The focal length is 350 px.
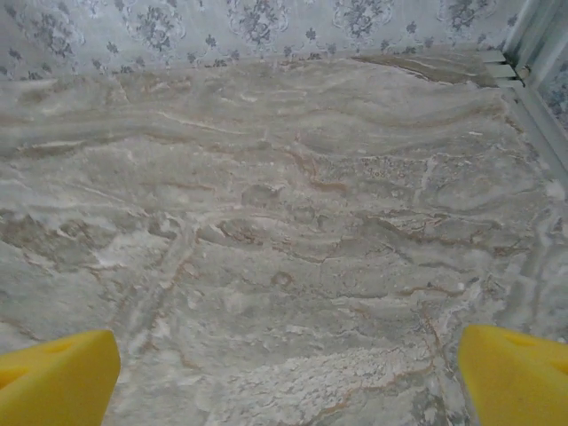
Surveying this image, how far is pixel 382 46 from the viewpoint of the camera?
16.24 inches

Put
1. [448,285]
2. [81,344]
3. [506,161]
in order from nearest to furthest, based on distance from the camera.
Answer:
[81,344], [448,285], [506,161]

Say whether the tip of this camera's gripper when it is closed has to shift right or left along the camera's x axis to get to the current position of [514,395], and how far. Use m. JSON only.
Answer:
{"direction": "right", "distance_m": 0.048}

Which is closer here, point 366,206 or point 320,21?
point 366,206

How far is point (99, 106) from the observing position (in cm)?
36.5

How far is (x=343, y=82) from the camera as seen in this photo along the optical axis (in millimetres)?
369

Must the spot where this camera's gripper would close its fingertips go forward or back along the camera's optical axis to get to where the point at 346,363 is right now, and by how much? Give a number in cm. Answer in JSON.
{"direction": "forward", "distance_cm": 12.1}

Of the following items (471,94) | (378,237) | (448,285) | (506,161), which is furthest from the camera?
(471,94)

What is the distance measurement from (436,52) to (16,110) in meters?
0.47

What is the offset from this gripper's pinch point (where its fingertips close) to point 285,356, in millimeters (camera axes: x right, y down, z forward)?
(-1, 55, 125)

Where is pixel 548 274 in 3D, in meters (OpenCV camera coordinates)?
(0.184, 0.043, 0.240)

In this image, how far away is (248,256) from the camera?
258mm

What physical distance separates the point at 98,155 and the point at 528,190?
380 millimetres

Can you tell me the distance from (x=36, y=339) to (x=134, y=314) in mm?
66

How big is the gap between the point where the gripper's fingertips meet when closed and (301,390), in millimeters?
134

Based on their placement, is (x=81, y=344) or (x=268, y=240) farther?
(x=268, y=240)

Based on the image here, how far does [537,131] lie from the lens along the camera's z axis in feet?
1.06

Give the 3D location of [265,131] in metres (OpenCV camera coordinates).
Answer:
(-0.019, -0.078, 0.332)

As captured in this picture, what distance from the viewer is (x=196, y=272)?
0.25 metres

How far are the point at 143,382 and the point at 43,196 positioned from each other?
7.61 inches

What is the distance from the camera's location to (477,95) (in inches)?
13.70

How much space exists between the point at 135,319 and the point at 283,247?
0.12 metres

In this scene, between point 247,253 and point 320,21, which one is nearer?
point 247,253

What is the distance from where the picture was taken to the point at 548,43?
15.16 inches

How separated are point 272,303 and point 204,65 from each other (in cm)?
31.9

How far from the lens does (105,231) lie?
0.909 feet

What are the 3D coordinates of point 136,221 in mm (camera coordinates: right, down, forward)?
(-121, 7, 281)
